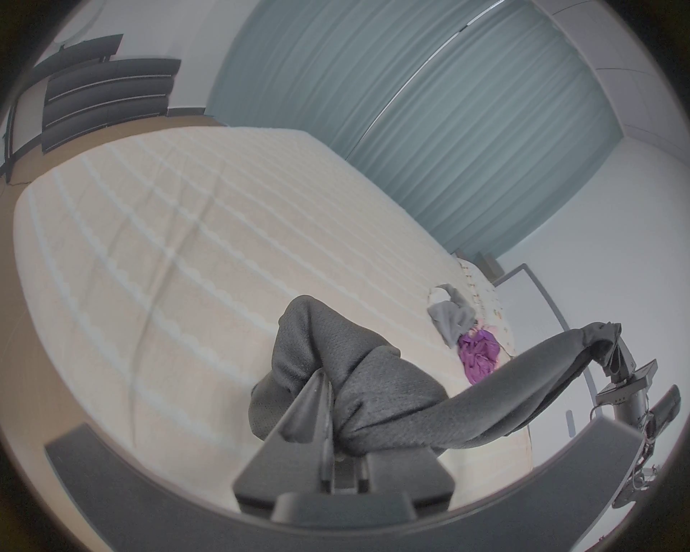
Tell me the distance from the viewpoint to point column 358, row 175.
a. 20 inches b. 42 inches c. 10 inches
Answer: b. 42 inches
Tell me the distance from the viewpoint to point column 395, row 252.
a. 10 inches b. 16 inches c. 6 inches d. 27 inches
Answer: d. 27 inches
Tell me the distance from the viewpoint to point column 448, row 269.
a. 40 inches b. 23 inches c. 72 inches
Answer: a. 40 inches
